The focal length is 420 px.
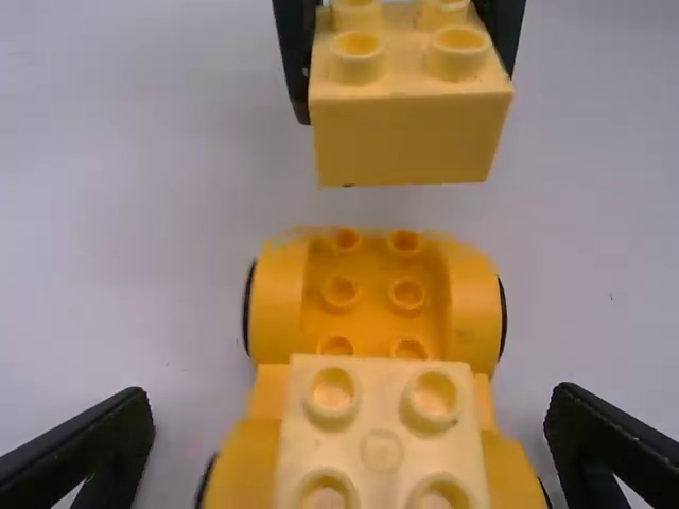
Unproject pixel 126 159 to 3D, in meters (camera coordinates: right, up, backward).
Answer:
(-0.090, 0.040, -0.167)

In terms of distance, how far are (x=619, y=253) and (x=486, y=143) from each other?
0.332 feet

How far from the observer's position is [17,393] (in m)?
0.107

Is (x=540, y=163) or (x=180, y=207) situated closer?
(x=180, y=207)

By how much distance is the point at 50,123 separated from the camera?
0.596 ft

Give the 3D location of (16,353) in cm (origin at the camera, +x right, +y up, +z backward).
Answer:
(-9.2, -2.6, -11.4)

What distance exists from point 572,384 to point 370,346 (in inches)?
1.73

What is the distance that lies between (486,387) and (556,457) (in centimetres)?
2.2

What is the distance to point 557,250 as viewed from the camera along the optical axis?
0.142 meters

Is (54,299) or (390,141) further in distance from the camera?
(54,299)

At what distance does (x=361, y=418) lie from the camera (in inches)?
2.62

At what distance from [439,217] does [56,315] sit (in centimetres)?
12.7

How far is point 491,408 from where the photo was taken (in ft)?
0.279

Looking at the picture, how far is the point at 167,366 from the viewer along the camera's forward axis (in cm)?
11.3

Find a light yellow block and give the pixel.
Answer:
[386, 428]

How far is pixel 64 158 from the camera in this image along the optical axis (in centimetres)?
16.7

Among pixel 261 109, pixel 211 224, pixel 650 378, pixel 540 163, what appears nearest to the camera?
pixel 650 378

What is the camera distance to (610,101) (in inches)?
8.00
